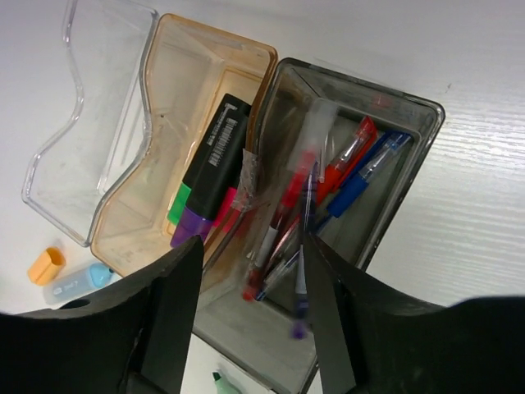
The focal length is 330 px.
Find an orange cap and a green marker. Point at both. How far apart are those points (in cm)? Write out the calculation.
Orange cap: pixel (46, 267), depth ≈ 32.1 cm
Green marker: pixel (221, 381), depth ≈ 25.4 cm
Difference in the image plane ≈ 20.0 cm
Depth difference = 32.1 − 25.4 = 6.7 cm
Distance = √(difference in the image plane² + depth difference²) = √(20.0² + 6.7²) = 21.1 cm
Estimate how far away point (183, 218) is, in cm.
22.7
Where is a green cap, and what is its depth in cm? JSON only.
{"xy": [179, 203], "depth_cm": 24.3}
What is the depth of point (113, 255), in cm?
21.7
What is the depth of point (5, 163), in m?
0.37
